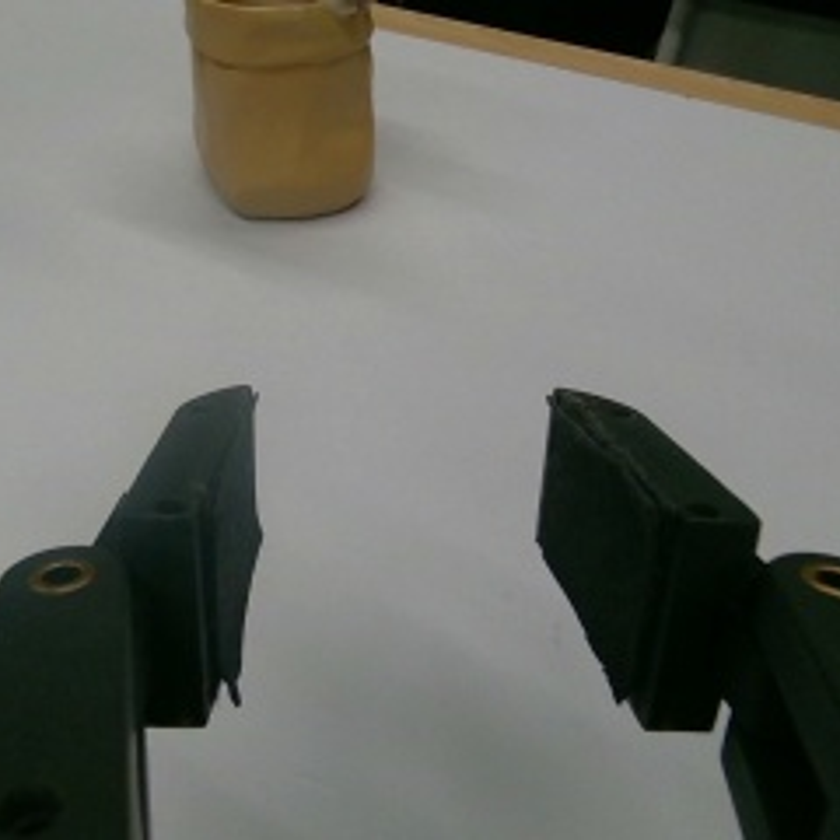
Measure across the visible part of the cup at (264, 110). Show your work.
Actual span ≈ 6.7 cm
Edges: (194, 110), (372, 110)
Apparent span = 372 - 194 = 178 px
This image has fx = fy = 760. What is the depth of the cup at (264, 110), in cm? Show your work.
Depth = focal length × actual span / apparent span = 760 × 6.7 / 178 = 28.6 cm
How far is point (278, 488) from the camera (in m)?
0.210
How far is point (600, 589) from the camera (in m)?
0.087
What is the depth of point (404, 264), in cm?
28.3
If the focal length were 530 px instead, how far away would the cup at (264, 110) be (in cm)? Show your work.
Depth = focal length × actual span / apparent span = 530 × 6.7 / 178 = 19.9 cm
